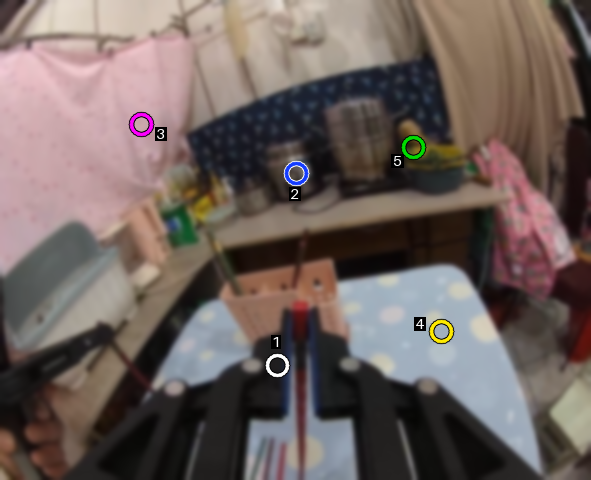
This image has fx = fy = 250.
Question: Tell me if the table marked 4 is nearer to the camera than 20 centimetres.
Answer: no

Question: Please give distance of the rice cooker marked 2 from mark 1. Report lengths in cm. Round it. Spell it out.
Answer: one hundred three centimetres

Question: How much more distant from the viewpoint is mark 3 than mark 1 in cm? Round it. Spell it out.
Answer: ninety-two centimetres

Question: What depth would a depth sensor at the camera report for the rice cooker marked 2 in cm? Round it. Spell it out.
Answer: one hundred six centimetres

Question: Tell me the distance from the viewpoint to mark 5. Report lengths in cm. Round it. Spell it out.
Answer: ninety-three centimetres

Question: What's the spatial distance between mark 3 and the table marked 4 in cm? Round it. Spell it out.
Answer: one hundred forty-three centimetres

